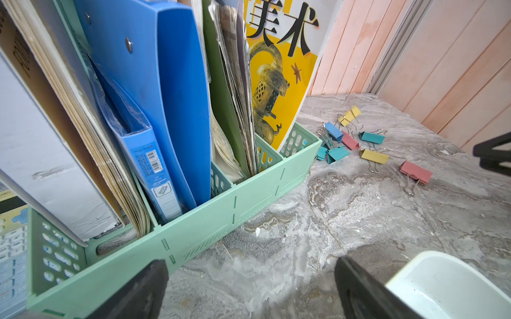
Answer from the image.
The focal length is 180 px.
### Robot, how far up or down in your own frame do you need to shift to line up with the blue folder at (180,106)? Answer in m.
Up: 0.060 m

### What distance along the pointing axis separates the jaws from the pink clip at (416,172)? Answer in m.
0.262 m

### What's the lateral misalignment of the blue folder at (180,106) relative to the jaws? Answer in m.
Left: 0.058 m

### In this picture, the yellow clip at (370,155) is left of the gripper or right?
Right

### How far must the end effector travel sideways and vertically to aim directly at the green organizer at (73,279)? Answer in m.
Left: 0.123 m / down: 0.035 m

### In this picture, how far from the camera is the yellow clip at (370,155)? Answer in m.
0.392 m

### If the hand keeps moving straight where it points, how far until the fingertips are level with the blue folder at (180,106)? Answer in m.
0.088 m

### Which way must you shift to be aligned with the pink clip at (416,172): left or right?
Right

